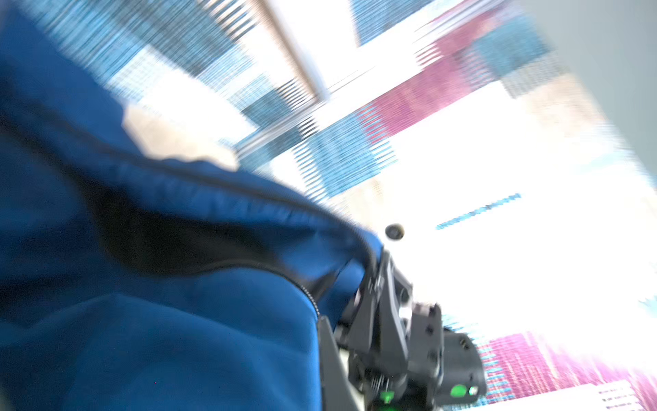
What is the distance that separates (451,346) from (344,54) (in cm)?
66.9

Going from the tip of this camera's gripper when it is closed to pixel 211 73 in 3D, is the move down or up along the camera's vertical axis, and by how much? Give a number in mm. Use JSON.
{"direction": "up", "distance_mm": 336}

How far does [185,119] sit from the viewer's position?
2.144ft

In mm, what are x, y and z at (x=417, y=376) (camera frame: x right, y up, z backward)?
(78, -126, -175)

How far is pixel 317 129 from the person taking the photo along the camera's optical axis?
800mm

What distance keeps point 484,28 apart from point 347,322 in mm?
844

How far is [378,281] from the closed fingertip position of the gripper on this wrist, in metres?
0.091

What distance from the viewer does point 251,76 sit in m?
0.614

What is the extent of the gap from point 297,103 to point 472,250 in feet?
2.172

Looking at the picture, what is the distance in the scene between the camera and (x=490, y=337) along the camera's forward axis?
57.7 centimetres

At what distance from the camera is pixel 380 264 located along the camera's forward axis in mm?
173

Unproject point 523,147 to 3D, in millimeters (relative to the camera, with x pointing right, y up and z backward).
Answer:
(533, 122, -589)

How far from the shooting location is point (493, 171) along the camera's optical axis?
606 mm

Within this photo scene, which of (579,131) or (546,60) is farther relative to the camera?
(546,60)

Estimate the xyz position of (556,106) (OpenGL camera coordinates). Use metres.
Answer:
(0.604, 0.215, -0.576)

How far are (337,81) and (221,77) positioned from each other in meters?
0.351

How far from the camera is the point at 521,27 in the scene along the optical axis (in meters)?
0.626

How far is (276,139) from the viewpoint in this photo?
85.0cm

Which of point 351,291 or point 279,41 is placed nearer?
point 351,291

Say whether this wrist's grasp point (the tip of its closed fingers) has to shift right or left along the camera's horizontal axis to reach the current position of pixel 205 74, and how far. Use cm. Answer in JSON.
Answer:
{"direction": "left", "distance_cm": 26.6}

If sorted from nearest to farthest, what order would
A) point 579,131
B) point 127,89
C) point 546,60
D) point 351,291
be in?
point 351,291 → point 127,89 → point 579,131 → point 546,60

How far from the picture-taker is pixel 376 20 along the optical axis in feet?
1.938

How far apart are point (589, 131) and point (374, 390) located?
0.755m

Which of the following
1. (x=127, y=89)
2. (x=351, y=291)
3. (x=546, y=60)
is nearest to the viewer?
(x=351, y=291)

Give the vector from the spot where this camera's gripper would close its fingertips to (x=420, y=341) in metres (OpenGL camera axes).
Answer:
(0.087, -0.059, -0.096)

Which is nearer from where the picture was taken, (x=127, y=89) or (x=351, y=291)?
(x=351, y=291)

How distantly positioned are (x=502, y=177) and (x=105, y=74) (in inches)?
36.93
